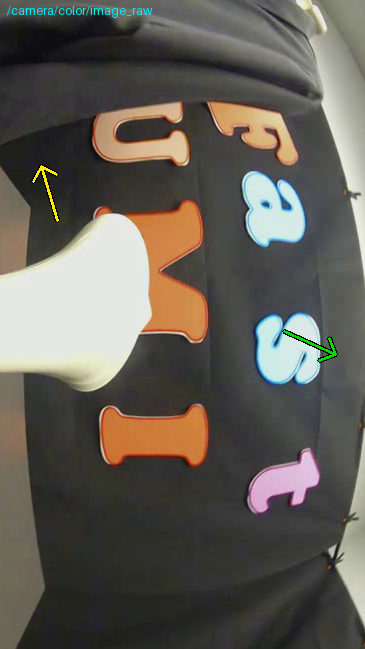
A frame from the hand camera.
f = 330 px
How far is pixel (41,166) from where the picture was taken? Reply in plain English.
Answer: Roughly 31.8 in from the viewpoint.
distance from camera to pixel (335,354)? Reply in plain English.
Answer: It's 37.5 in away.
